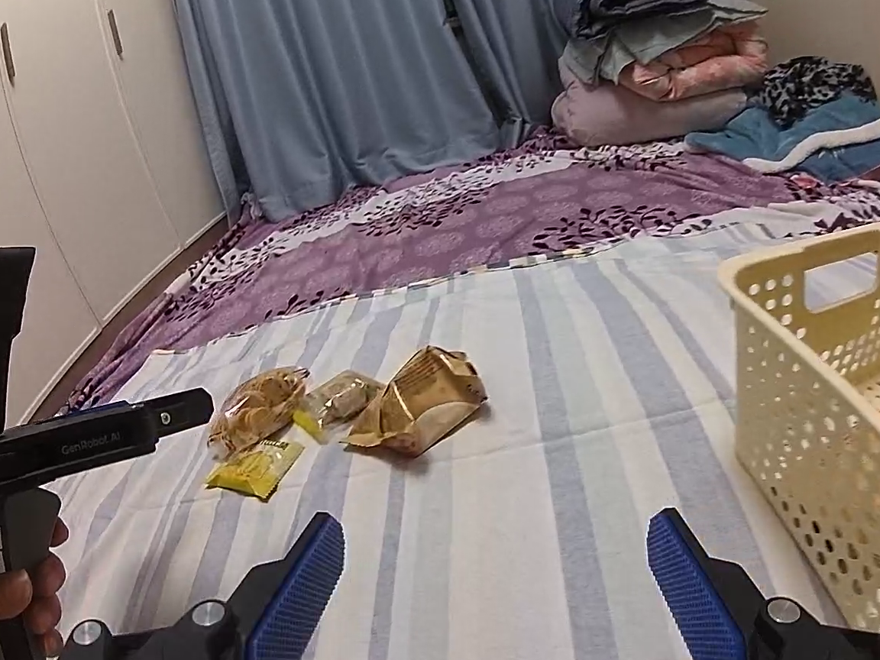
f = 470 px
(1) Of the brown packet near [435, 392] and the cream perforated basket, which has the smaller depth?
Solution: the cream perforated basket
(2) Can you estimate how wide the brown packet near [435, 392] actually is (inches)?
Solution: Roughly 1.9 in.
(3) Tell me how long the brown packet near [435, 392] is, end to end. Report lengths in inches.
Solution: 3.1 in.
